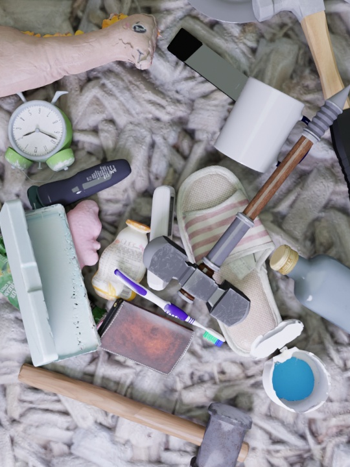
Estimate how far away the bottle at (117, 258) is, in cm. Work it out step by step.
Edges: (138, 222), (109, 300)
Real size ≈ 11.1 cm
Apparent size = sqrt((138 - 109)^2 + (300 - 222)^2) = 83 px
Focal length ≈ 590 px
Distance from the camera = focal length * real size / apparent size = 590 * 11.1 / 83 = 78.9 cm
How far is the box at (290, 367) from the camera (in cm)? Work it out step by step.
Edges: (270, 330), (312, 411)
Real size ≈ 11.3 cm
Apparent size = sqrt((312 - 270)^2 + (411 - 330)^2) = 91 px
Distance from the camera = focal length * real size / apparent size = 590 * 11.3 / 91 = 73.3 cm
